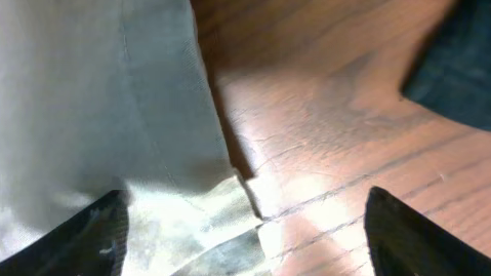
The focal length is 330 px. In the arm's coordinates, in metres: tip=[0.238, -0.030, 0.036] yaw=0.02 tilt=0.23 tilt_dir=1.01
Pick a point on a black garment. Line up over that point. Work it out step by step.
Black garment: pixel (478, 66)
Where the gripper would land: (229, 151)
Gap right in the picture ≈ 0.108 m
Gap up in the picture ≈ 0.036 m
Picture right, in the arm's axes = (cos(yaw), sin(yaw)) = (cos(0.02), sin(0.02)) = (1.000, 0.020)
Picture up, in the arm's axes = (-sin(yaw), cos(yaw)) = (-0.020, 1.000)
Move = gap right × picture right + gap up × picture up = 0.108 × (1.000, 0.020) + 0.036 × (-0.020, 1.000) = (0.107, 0.038) m
Goal = tip + move = (0.238, -0.030) + (0.107, 0.038) = (0.345, 0.008) m
Distance to move = √(0.107² + 0.038²) = 0.114 m
Lined up before moving (within 0.02 m)? 0.114 ≥ 0.02, so no
